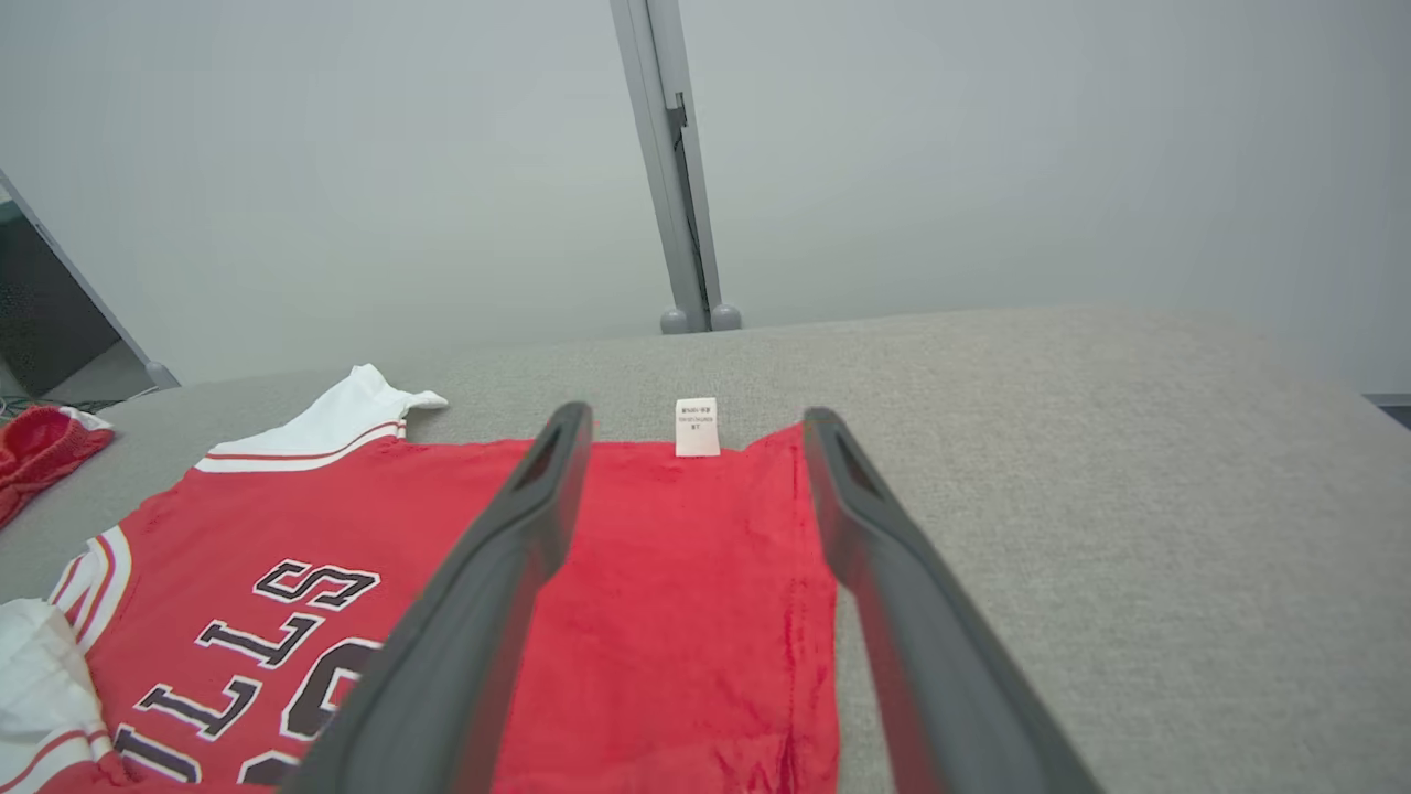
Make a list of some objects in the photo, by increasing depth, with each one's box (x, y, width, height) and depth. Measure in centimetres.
- red cloth: [495, 426, 344, 368]; 20.6 cm
- red basketball jersey: [51, 366, 787, 426]; 20.7 cm

